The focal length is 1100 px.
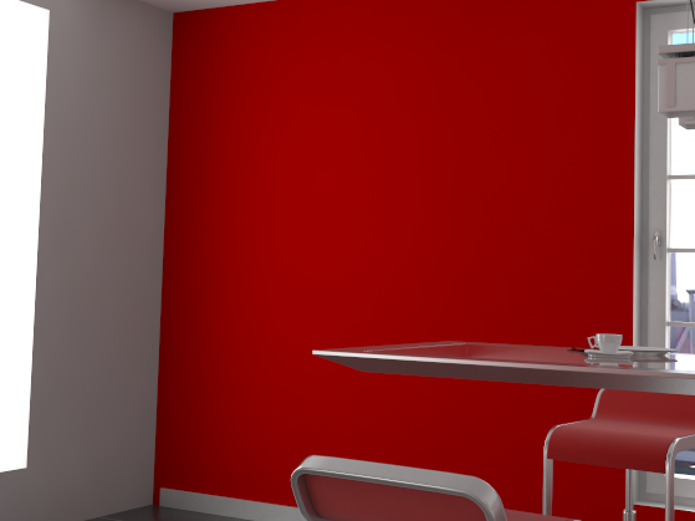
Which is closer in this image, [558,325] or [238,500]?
[558,325]

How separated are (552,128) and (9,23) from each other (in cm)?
261

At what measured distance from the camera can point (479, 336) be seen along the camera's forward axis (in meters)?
4.94

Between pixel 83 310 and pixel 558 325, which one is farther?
pixel 83 310

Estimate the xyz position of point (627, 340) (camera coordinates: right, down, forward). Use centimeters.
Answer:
(117, 33, 461)

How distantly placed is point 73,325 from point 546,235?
2259mm

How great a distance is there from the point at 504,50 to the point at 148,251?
2.12 metres

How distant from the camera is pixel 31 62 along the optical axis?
202 inches

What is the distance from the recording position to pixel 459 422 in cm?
498

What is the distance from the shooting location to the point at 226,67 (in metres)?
5.69

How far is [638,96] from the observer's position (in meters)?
4.67

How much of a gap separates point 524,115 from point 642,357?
2294 mm

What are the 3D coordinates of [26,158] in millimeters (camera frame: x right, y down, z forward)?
(-1493, -475, 5121)

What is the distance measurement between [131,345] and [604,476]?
2437mm

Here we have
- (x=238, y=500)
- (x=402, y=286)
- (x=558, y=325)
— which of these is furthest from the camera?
(x=238, y=500)

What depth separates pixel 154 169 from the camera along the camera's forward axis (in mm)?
5772

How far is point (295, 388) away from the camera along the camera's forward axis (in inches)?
213

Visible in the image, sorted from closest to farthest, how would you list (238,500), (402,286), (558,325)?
(558,325) → (402,286) → (238,500)

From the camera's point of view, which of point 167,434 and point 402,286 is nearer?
point 402,286

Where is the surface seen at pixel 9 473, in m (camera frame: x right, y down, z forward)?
(-1.50, 0.94, 4.95)

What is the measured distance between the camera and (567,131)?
4.77m

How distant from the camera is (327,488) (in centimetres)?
197

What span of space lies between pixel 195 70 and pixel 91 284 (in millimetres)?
1270
